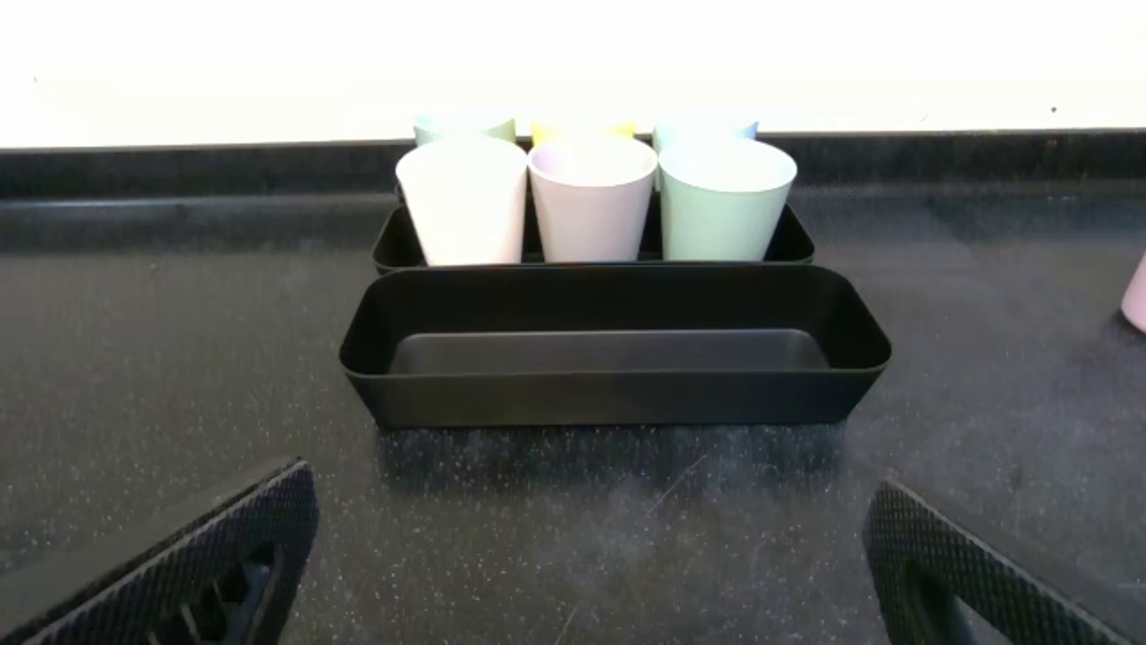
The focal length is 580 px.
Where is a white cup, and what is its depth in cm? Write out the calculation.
Position in the image: (459, 176)
Opposite edges: (407, 201), (523, 201)
Size in the image = 523 - 407 = 116 px
True size ≈ 6.7 cm
Distance = focal length × true size / size in the image = 580 × 6.7 / 116 = 33.5 cm
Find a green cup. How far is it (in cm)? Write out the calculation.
Position in the image: (738, 217)
Opposite edges: (661, 199), (785, 199)
Size in the image = 785 - 661 = 124 px
True size ≈ 6.6 cm
Distance = focal length × true size / size in the image = 580 × 6.6 / 124 = 30.9 cm
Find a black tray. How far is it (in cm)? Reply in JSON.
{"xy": [667, 343], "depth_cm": 34.1}
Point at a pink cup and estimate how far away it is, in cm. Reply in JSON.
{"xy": [1136, 294], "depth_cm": 35.1}
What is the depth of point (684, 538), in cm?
24.5
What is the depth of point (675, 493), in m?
0.26
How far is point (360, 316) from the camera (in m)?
0.30
